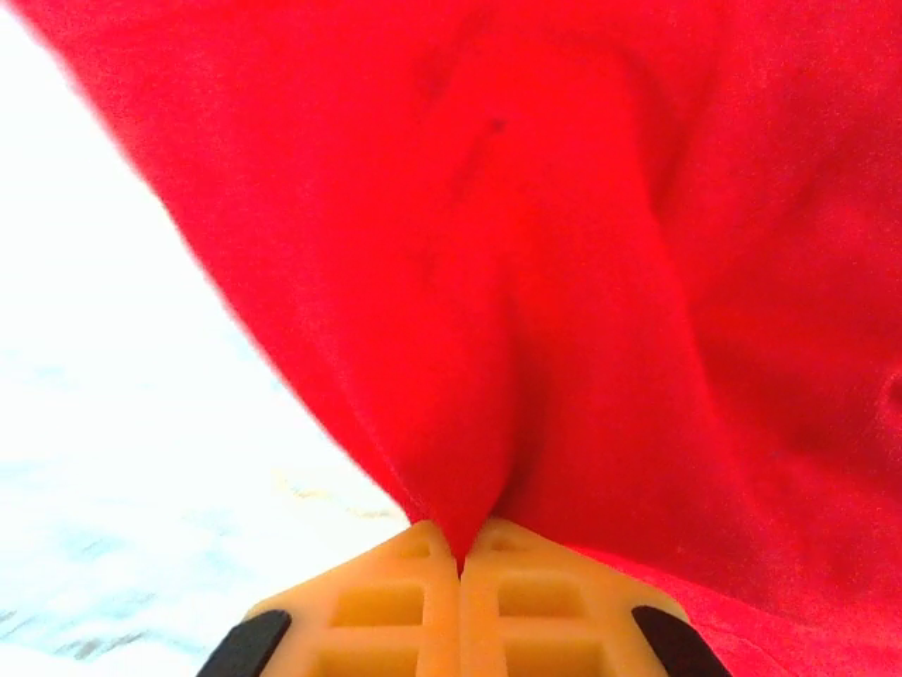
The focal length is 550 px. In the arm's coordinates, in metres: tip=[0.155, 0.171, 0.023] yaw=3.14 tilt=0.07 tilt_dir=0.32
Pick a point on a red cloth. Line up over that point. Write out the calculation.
Red cloth: pixel (565, 253)
Spot straight below the gripper: (462, 494)
Offset right in the picture ≈ 0.015 m
Offset up in the picture ≈ 0.048 m
Picture right, in the arm's axes = (cos(yaw), sin(yaw)) = (cos(3.14), sin(3.14)) = (-1.000, 0.002)
Picture up, in the arm's axes = (-sin(yaw), cos(yaw)) = (-0.002, -1.000)
Move = offset right · picture right + offset up · picture up = 0.015 · (-1.000, 0.002) + 0.048 · (-0.002, -1.000) = (-0.015, -0.048) m
Goal = tip + move = (0.155, 0.171) + (-0.015, -0.048) = (0.140, 0.123) m
Length of the move = √((-0.015)² + (-0.048)²) = 0.050 m
Lined up already (within 0.02 m)? 0.050 ≥ 0.02, so no
